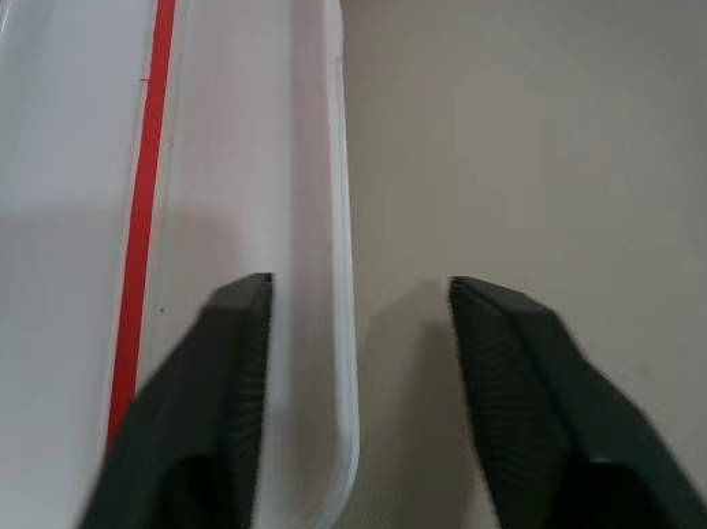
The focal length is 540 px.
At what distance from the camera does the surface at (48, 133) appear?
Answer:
5 in
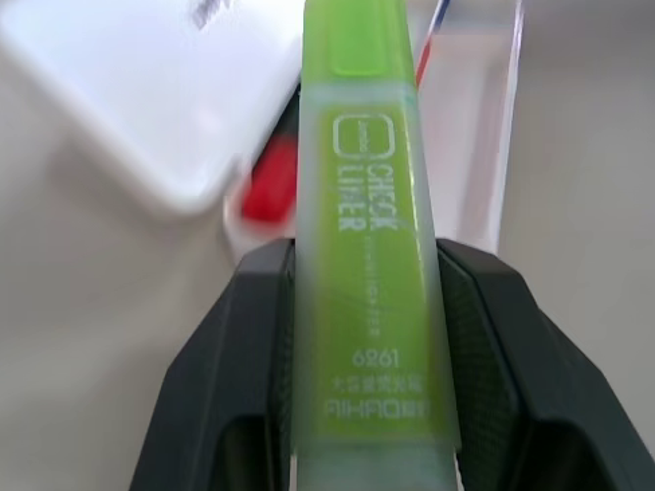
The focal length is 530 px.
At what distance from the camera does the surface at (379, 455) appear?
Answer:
3 in
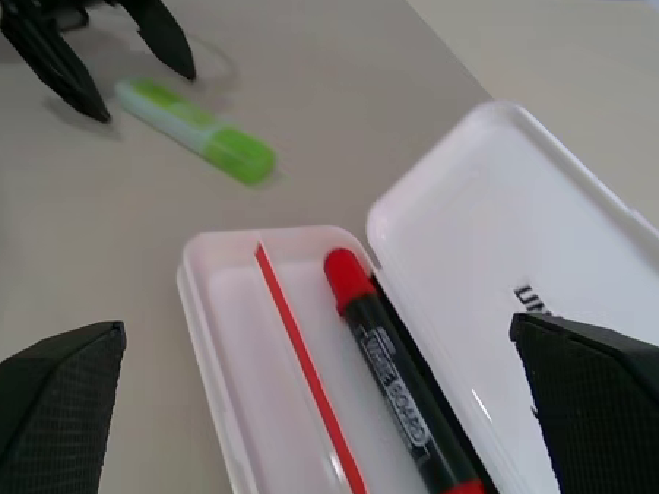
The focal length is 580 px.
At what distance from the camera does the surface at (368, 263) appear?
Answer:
11 in
